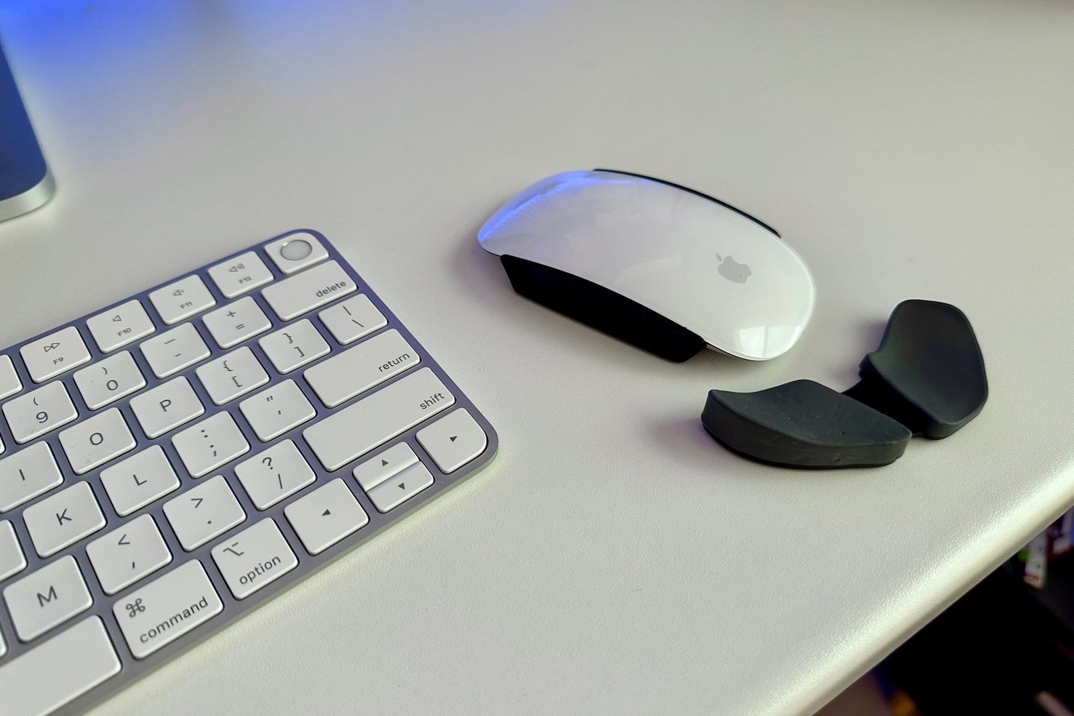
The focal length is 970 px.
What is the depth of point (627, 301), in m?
0.269
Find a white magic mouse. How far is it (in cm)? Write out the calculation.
Pixel: (652, 264)
Opposite edges: (491, 218), (810, 309)
Size in the image = sqrt((810 - 491)^2 + (309 - 218)^2) = 332 px
True size ≈ 9.5 cm
Depth = focal length * true size / size in the image = 970 * 9.5 / 332 = 27.8 cm
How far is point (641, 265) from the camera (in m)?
0.272
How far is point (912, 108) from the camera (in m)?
0.374
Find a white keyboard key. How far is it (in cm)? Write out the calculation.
Pixel: (377, 418)
Opposite edges: (313, 450), (443, 385)
Size in the image = sqrt((443 - 313)^2 + (450 - 385)^2) = 145 px
True size ≈ 3.8 cm
Depth = focal length * true size / size in the image = 970 * 3.8 / 145 = 25.4 cm
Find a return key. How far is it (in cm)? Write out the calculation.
Pixel: (361, 368)
Opposite edges: (313, 389), (409, 345)
Size in the image = sqrt((409 - 313)^2 + (389 - 345)^2) = 106 px
True size ≈ 2.8 cm
Depth = focal length * true size / size in the image = 970 * 2.8 / 106 = 25.6 cm
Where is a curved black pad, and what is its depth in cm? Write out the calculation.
Pixel: (802, 428)
Opposite edges: (701, 413), (907, 441)
Size in the image = sqrt((907 - 701)^2 + (441 - 413)^2) = 208 px
True size ≈ 5.2 cm
Depth = focal length * true size / size in the image = 970 * 5.2 / 208 = 24.2 cm
